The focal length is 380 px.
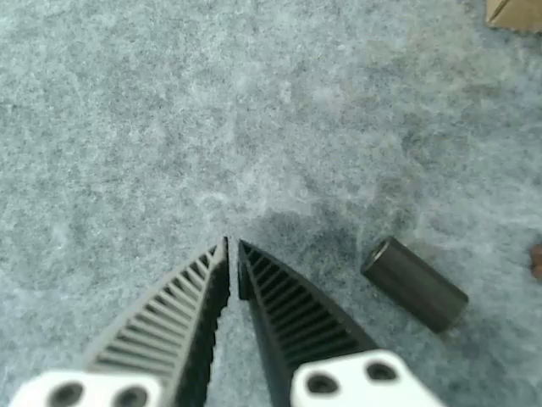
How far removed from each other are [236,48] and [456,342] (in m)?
0.137

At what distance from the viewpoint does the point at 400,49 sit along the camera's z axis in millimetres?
150

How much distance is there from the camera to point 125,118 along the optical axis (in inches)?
6.07

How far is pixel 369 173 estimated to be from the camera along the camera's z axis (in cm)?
14.3

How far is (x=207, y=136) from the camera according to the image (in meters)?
0.150

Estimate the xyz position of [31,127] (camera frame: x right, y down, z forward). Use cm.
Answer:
(-9.8, -3.2, 15.7)

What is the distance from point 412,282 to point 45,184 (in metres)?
0.143

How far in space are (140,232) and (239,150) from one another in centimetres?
4.9

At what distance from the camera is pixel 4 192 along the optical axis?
0.153 metres

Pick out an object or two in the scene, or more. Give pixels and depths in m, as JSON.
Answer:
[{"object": "lone black sleeve", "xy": [413, 283], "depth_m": 0.125}]

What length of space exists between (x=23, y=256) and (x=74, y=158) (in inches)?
1.68

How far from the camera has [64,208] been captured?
15.0 centimetres

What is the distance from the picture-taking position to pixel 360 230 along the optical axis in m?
0.140

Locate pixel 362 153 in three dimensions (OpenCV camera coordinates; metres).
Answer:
(0.035, -0.020, 0.144)

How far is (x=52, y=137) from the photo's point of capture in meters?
0.155
